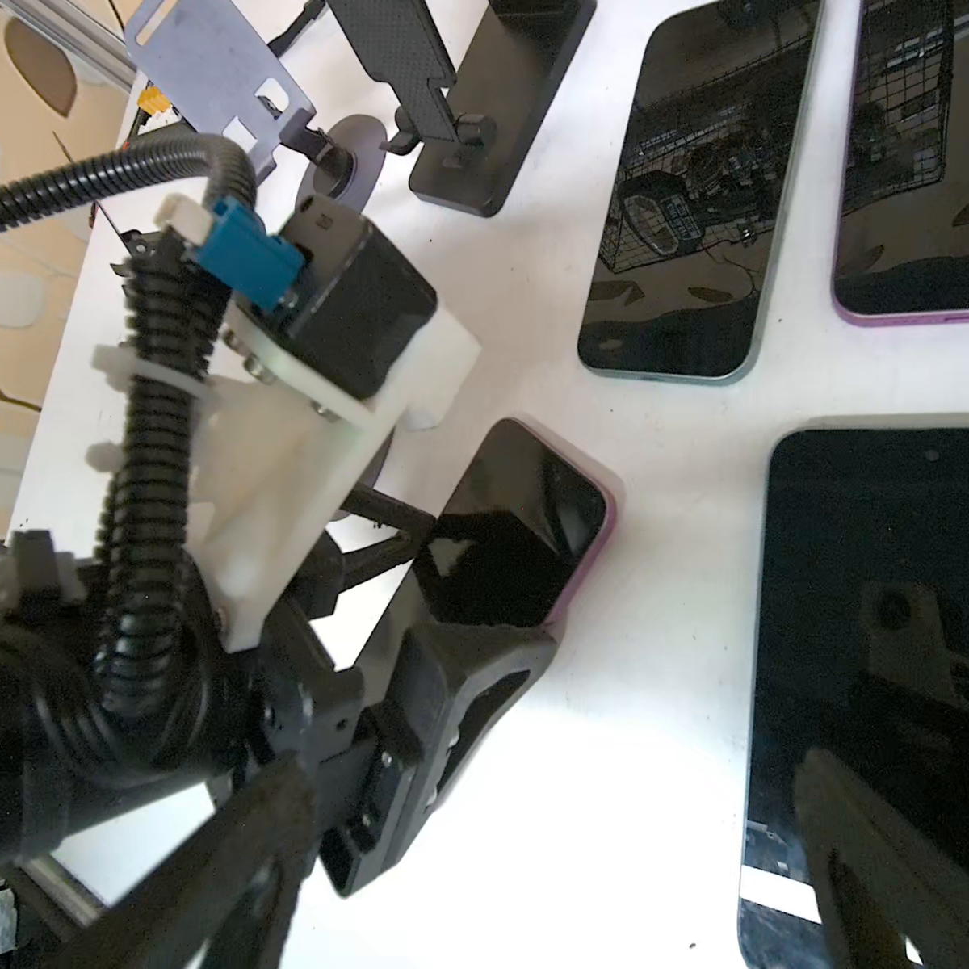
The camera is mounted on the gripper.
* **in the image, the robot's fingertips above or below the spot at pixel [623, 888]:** above
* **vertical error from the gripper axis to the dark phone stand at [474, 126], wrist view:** up 4.2 inches
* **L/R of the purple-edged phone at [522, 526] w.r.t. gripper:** left
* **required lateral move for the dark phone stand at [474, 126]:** left
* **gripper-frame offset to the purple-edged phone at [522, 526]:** left 0.4 inches; down 1.2 inches; forward 4.9 inches
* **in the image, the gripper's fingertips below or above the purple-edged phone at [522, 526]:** below
